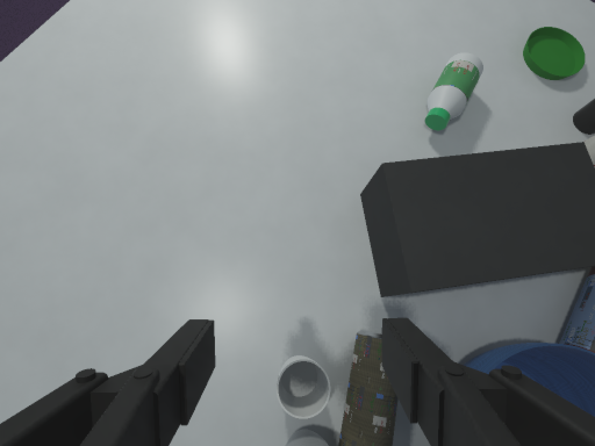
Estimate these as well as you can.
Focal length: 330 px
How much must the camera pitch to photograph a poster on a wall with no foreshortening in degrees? 74
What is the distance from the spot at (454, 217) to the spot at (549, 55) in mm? 399
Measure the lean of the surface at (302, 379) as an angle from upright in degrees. 90
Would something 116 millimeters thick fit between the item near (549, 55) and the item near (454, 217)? yes
